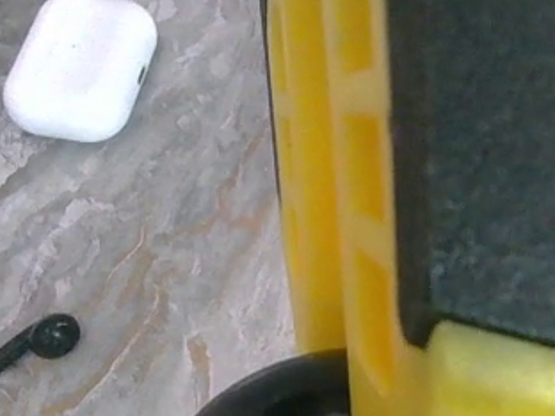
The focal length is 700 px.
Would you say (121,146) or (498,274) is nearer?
(498,274)

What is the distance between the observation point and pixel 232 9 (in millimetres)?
283

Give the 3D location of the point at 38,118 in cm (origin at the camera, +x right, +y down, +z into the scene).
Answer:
(-8.3, -3.1, 25.1)

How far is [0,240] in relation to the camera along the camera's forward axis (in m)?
0.246

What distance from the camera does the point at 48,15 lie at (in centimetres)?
26.4

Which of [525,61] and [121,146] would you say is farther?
[121,146]

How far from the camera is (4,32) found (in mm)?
287

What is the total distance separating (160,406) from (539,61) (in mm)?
199

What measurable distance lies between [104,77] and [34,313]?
8.5 centimetres

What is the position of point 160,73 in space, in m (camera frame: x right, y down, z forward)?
(-0.043, -0.050, 0.272)

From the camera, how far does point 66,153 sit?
0.259m

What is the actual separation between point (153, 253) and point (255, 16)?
10.4 cm

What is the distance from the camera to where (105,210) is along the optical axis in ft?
0.813

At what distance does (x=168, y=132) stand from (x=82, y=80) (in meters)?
0.034

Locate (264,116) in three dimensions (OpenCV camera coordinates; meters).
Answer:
(-0.004, -0.033, 0.259)

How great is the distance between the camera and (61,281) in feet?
0.778

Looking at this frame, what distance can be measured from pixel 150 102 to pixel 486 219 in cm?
24.2

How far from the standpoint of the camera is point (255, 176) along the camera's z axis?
0.816ft

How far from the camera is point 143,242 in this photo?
241 mm

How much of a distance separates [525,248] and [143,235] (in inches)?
8.52
